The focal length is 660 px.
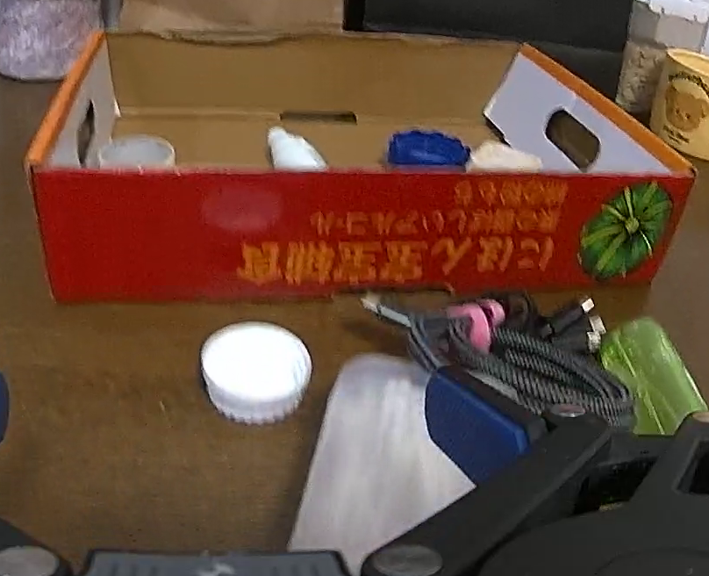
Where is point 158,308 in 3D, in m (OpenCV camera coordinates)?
(-0.087, 0.010, 0.285)

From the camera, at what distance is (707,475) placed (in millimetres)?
91

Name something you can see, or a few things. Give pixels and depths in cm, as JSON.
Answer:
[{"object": "red cardboard box", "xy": [363, 232], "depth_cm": 28.5}]

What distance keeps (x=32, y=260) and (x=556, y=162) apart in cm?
33.3

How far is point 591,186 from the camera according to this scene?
298 mm

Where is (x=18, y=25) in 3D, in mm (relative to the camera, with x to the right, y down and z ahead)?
(-284, -224, 477)

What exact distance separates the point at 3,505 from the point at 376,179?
0.625 feet

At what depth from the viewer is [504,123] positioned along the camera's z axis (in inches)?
19.26

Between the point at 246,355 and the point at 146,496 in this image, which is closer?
the point at 146,496

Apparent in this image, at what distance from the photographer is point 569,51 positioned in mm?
546

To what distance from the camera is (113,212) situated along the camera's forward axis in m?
0.254

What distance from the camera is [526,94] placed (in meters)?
0.471

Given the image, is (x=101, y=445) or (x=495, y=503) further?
(x=101, y=445)

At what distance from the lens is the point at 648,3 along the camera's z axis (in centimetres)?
52.7

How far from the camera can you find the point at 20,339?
25.6 centimetres

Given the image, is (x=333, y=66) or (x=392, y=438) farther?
(x=333, y=66)

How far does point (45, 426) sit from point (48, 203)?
9.2 centimetres

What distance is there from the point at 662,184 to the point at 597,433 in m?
0.256
